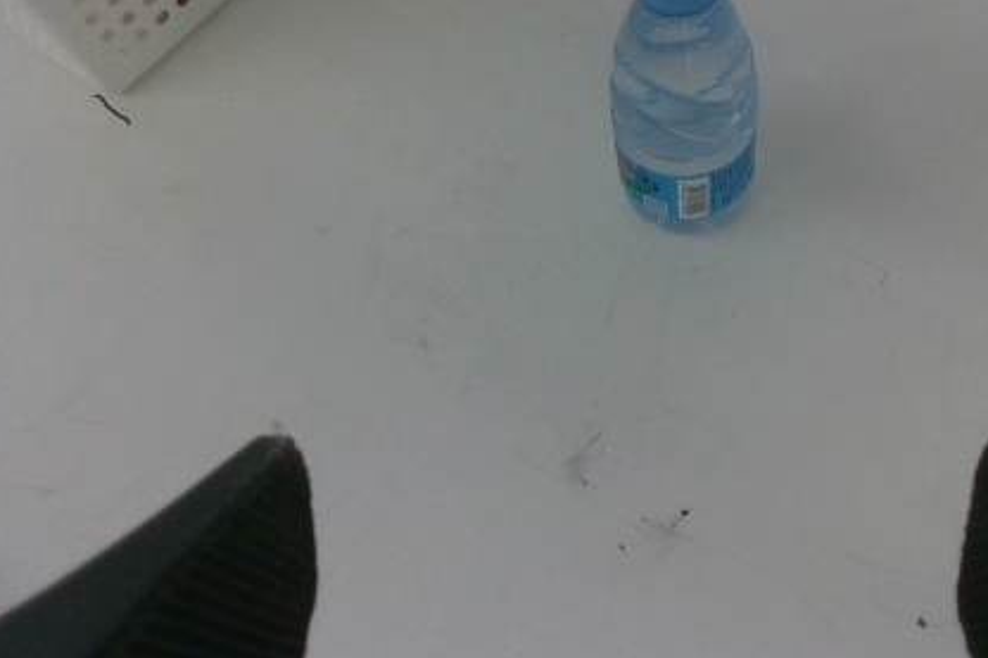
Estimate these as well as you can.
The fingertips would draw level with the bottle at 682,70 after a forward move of 32.1 cm.
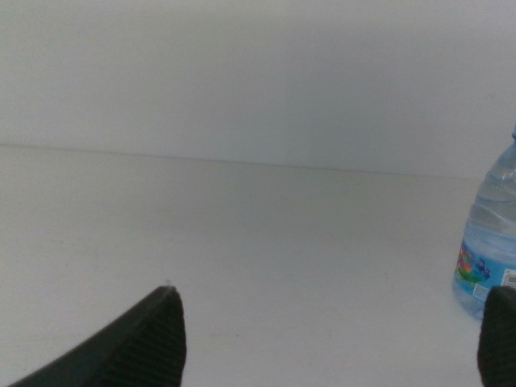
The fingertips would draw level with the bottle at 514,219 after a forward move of 22.8 cm.
